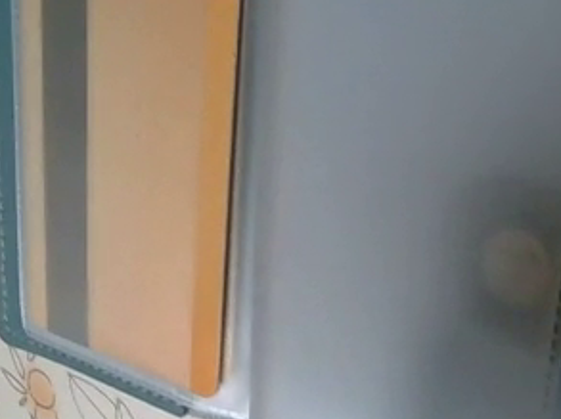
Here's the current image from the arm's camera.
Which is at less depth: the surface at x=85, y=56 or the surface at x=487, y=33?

The surface at x=487, y=33

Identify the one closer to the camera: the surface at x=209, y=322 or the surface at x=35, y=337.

The surface at x=209, y=322

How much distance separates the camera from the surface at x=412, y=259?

Approximately 10.6 centimetres

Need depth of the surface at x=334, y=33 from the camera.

Approximately 10.9 centimetres

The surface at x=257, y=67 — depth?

Approximately 12.1 centimetres

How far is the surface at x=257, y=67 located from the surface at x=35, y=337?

Approximately 8.8 centimetres

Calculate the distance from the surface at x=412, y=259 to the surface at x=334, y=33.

Approximately 3.5 centimetres

